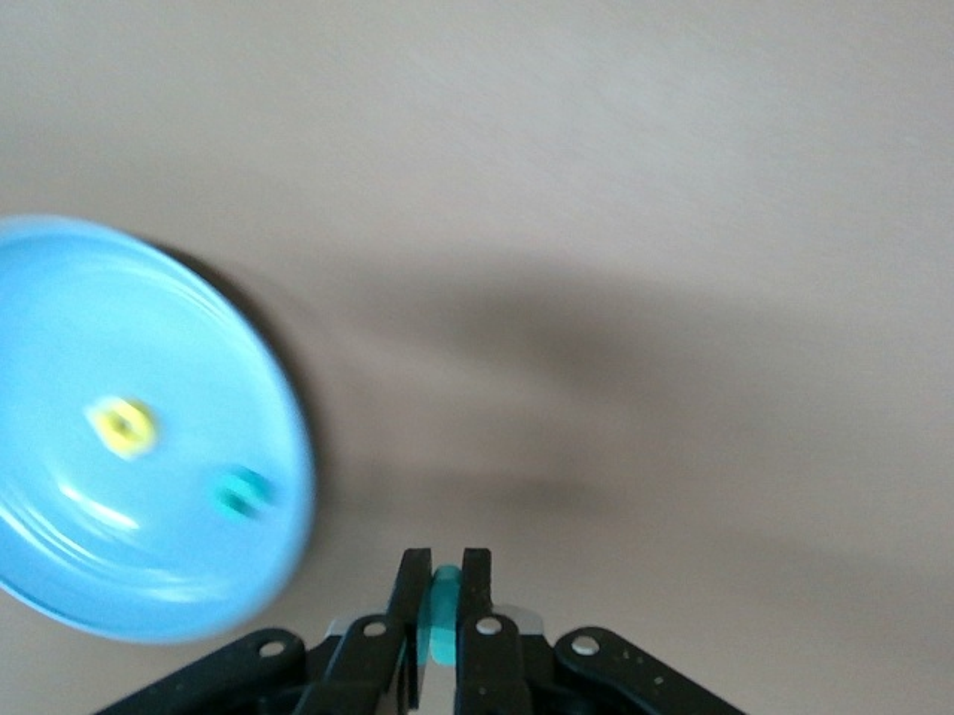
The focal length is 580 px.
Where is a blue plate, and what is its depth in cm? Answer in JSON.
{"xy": [90, 298], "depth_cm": 25.6}
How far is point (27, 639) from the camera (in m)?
0.324
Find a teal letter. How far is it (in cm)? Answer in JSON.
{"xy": [245, 492], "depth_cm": 26.4}
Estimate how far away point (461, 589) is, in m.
0.137
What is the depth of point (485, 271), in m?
0.234
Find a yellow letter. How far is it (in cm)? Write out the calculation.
Position in the image: (124, 428)
Edge pixels: (110, 398), (142, 453)
Size in the image = √((142 − 110)² + (453 − 398)²) = 64 px
Real size ≈ 3.0 cm
Distance = focal length × real size ÷ size in the image = 580 × 3.0 ÷ 64 = 27.2 cm
